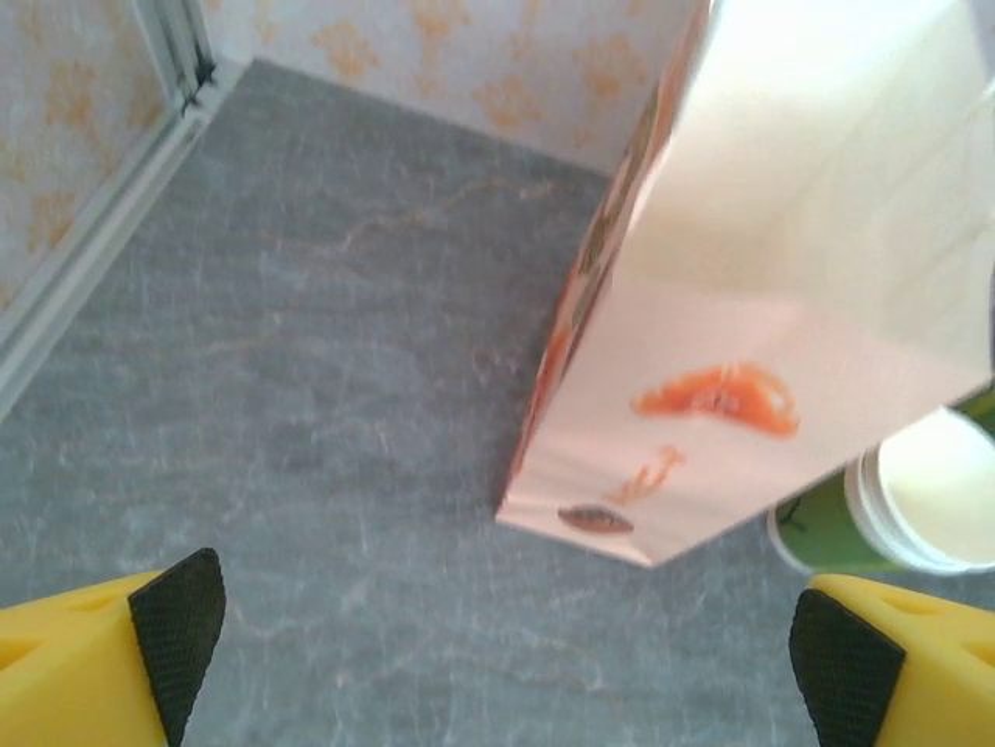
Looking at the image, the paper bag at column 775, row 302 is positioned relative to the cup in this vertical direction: up.
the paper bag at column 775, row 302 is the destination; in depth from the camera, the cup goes closer
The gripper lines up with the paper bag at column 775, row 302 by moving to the right.
